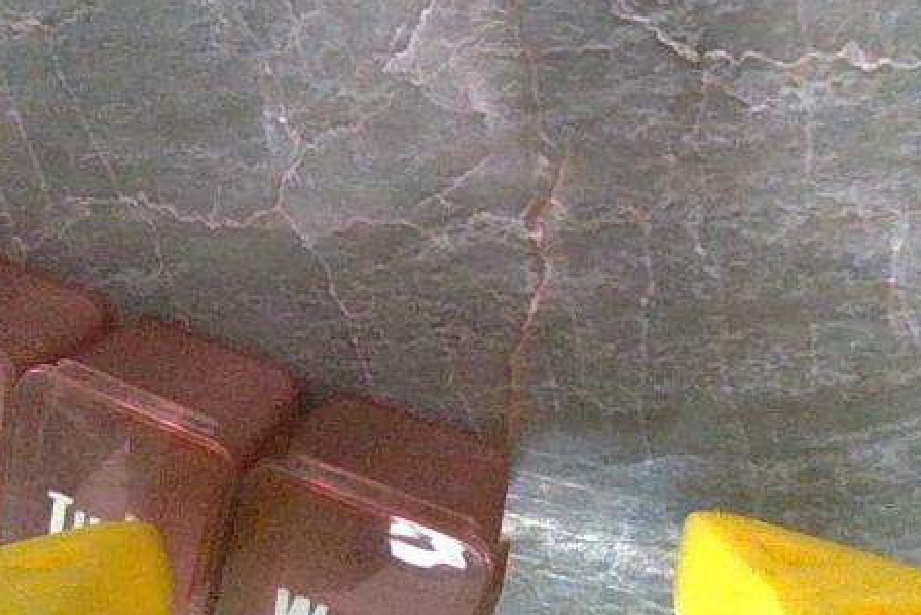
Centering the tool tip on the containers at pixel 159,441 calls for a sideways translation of 1 in to the left.
